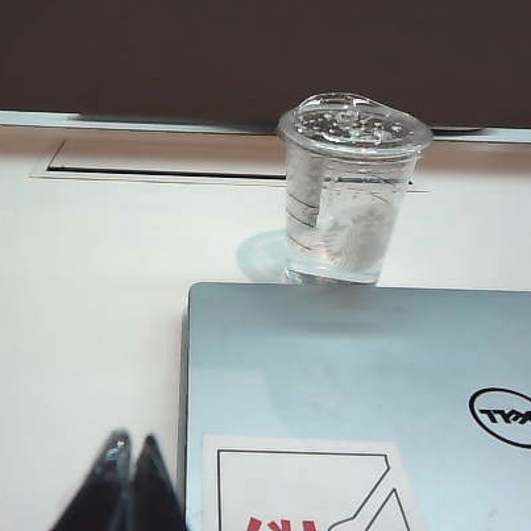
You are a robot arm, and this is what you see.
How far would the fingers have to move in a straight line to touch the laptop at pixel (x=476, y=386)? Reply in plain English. The laptop at pixel (x=476, y=386) is located 27.9 cm from the end effector's fingertips.
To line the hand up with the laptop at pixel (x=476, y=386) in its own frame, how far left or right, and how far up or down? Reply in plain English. To center the laptop at pixel (x=476, y=386) on the tool axis, the gripper moves 15.7 cm to the right and 15.4 cm down.
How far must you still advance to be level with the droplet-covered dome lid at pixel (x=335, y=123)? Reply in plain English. The along-axis distance from the fingertips to the droplet-covered dome lid at pixel (x=335, y=123) works out to 29.5 cm.
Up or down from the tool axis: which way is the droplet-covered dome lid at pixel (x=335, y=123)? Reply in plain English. In the end effector's frame, the vertical direction toward the droplet-covered dome lid at pixel (x=335, y=123) is down.
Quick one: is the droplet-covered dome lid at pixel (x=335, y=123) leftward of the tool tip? No
